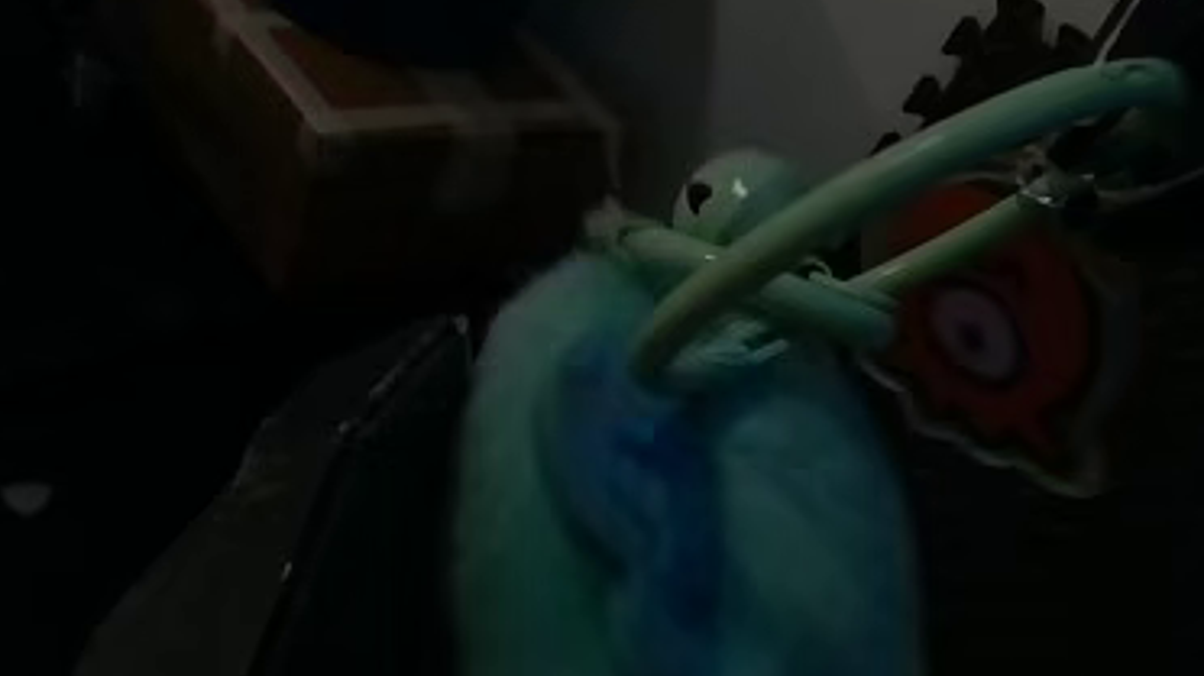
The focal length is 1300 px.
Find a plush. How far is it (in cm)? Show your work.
Position in the image: (687, 645)
Endpoints: (454, 618), (917, 622)
Span in the image = √((917 − 454)² + (622 − 618)²) = 463 px
Real span ≈ 3.4 cm
Depth = focal length × real span ÷ span in the image = 1300 × 3.4 ÷ 463 = 9.5 cm
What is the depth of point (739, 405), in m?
0.096
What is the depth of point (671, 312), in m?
0.094
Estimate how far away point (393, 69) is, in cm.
96.4
